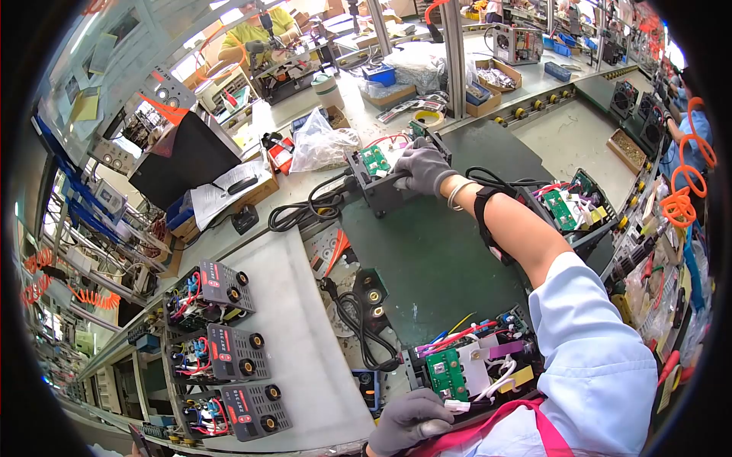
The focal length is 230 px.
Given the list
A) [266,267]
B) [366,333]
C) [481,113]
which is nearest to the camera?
[366,333]

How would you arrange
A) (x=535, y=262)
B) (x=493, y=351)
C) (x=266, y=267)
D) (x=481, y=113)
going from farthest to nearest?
(x=481, y=113) > (x=266, y=267) > (x=493, y=351) > (x=535, y=262)

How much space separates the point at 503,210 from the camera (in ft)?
0.945

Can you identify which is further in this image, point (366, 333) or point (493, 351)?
point (366, 333)

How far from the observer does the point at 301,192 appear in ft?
2.273

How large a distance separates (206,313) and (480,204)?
0.627 meters

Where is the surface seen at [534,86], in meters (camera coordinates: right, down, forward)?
(0.769, -0.633, 0.734)

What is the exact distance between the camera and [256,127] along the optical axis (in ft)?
3.622

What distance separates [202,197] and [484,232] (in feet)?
2.831

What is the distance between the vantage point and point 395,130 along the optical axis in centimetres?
72.3

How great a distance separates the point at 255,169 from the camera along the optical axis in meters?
0.778

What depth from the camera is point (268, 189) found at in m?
0.711

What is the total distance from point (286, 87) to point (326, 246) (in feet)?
3.637

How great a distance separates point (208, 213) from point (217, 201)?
0.065 metres

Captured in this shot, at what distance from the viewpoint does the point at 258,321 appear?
1.636ft

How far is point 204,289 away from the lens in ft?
1.292

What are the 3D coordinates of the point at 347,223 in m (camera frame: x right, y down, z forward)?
(-0.052, -0.001, 0.584)

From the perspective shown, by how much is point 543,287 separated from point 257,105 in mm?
1571

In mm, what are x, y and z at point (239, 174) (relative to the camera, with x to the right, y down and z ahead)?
(-476, -181, 763)

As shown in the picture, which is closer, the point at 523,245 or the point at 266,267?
the point at 523,245

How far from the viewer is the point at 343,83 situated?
110.7cm

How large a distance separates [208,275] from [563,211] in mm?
763
